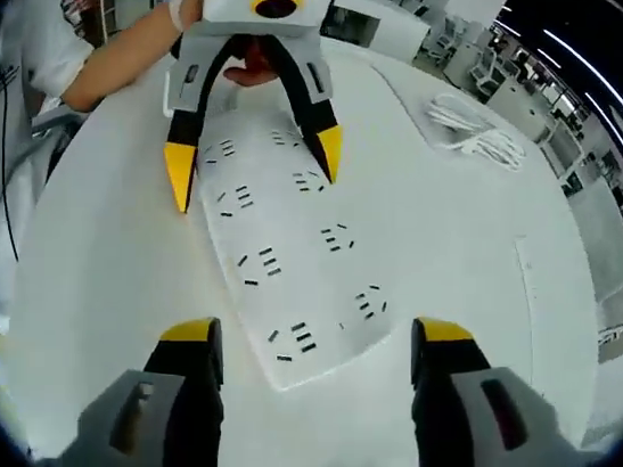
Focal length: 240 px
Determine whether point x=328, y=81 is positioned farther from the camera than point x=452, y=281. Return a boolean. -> false
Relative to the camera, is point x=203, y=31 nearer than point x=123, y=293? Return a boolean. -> true
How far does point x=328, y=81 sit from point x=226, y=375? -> 0.219 m
